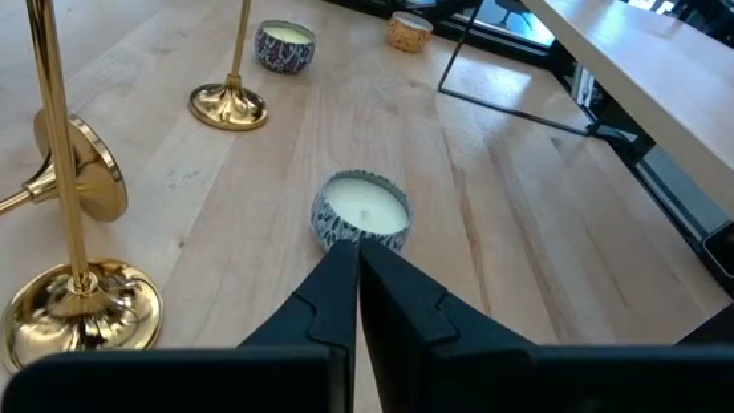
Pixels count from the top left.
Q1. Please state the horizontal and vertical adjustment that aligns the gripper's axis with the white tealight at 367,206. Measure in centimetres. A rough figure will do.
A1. 2 centimetres to the right / 5 centimetres down

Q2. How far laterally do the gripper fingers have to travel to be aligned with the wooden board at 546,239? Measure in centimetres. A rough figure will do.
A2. 18 centimetres to the right

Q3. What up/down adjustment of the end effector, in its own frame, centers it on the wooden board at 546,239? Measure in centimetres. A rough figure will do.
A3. 11 centimetres down

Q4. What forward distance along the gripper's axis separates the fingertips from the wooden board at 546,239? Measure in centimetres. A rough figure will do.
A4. roughly 21 centimetres

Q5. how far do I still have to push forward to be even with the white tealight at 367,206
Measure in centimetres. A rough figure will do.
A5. roughly 15 centimetres

